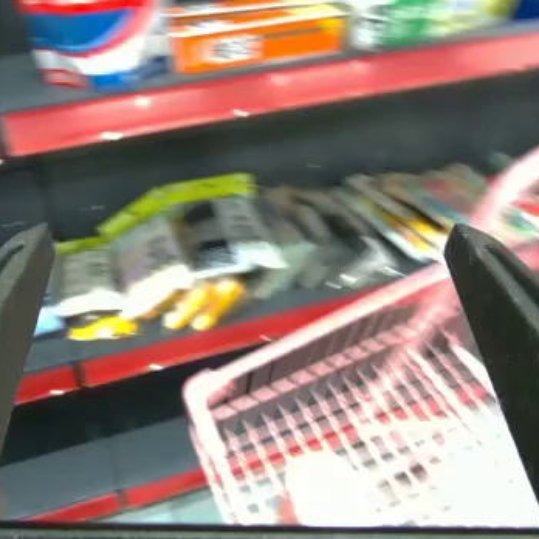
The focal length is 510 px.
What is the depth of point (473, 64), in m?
0.598
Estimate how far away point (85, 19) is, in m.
0.474
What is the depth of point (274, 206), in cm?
95.1
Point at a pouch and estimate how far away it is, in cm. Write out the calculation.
Location: (95, 28)
Opposite edges: (30, 36), (166, 36)
Span in pixels = 166 - 30 = 136 px
Actual span ≈ 13.4 cm
Depth = focal length * actual span / span in pixels = 510 * 13.4 / 136 = 50.2 cm
